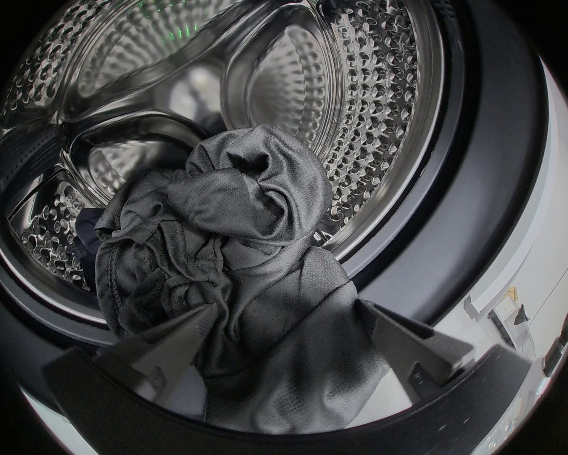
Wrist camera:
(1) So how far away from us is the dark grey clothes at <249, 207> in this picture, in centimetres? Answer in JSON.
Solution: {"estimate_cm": 10.4}
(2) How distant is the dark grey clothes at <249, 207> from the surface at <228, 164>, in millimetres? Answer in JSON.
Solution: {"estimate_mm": 44}
